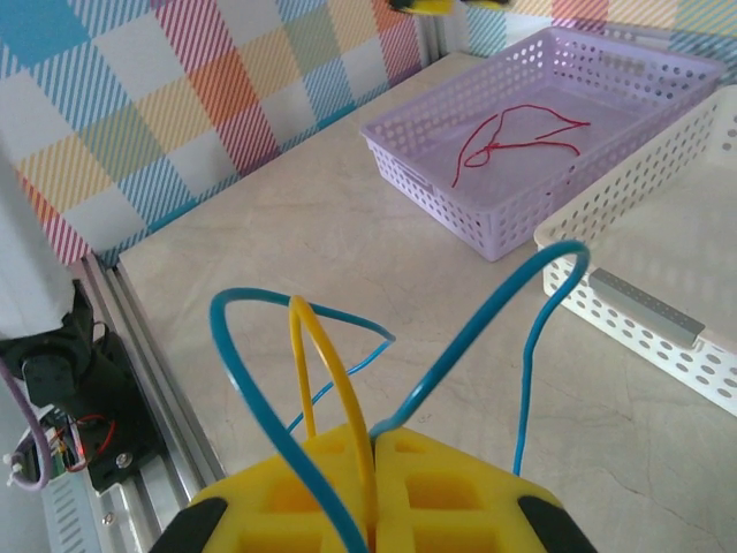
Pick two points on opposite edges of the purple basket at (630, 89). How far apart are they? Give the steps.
Actual size ≈ 34.2 cm
Opposite edges: (415, 201), (676, 54)
Apparent size = √((676 − 415)² + (201 − 54)²) = 300 px
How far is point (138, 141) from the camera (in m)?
0.670
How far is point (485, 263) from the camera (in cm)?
48.9
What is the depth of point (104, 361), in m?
0.446
